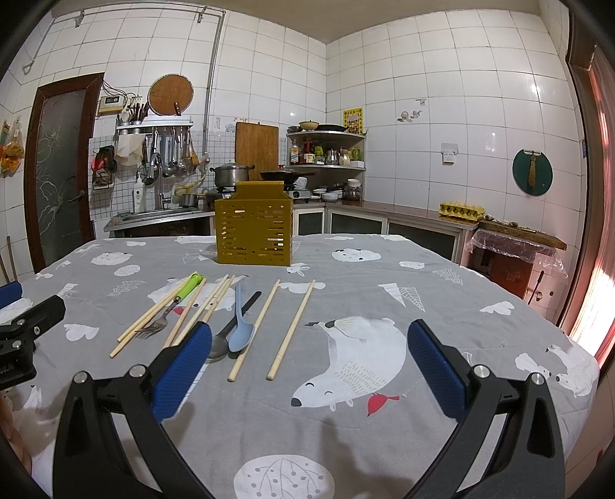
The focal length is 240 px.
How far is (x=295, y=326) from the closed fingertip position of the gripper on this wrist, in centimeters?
15.2

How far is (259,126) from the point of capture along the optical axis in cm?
186.4

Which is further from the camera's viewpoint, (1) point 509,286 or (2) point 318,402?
(1) point 509,286

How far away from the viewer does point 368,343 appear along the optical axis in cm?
24.0

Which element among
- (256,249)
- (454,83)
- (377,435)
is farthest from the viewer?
(454,83)

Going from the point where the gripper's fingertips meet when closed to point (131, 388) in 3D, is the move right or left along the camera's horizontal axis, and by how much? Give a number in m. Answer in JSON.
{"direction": "left", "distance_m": 0.058}

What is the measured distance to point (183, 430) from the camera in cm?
11.9

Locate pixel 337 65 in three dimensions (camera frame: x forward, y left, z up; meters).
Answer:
(2.063, -0.328, 2.126)

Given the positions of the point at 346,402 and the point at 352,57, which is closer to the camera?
the point at 346,402

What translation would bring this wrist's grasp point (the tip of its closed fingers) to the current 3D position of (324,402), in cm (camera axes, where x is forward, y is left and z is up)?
(3.5, -1.2, -8.5)

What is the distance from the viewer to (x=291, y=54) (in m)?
1.85

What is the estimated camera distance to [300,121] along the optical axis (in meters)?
2.16

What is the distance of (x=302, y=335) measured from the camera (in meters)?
0.26

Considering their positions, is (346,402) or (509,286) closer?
(346,402)

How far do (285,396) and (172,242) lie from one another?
1.860 feet

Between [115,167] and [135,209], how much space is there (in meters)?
0.35

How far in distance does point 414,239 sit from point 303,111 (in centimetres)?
174.3

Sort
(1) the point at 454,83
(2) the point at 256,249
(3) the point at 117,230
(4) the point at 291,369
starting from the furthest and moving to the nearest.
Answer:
(1) the point at 454,83 > (3) the point at 117,230 > (2) the point at 256,249 > (4) the point at 291,369

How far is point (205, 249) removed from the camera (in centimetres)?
54.8

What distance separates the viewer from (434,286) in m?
0.38

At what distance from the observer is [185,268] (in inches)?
16.90

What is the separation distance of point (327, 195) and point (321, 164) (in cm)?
34.9

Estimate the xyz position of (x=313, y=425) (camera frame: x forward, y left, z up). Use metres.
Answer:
(0.142, -0.004, -0.129)

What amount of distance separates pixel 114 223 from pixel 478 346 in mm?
1493

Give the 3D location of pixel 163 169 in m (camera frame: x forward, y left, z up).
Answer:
(1.371, 1.025, 0.587)

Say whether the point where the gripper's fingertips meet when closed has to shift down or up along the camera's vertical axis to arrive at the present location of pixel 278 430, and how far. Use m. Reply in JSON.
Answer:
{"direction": "down", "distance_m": 0.093}

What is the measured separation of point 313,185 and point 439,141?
1.31 meters
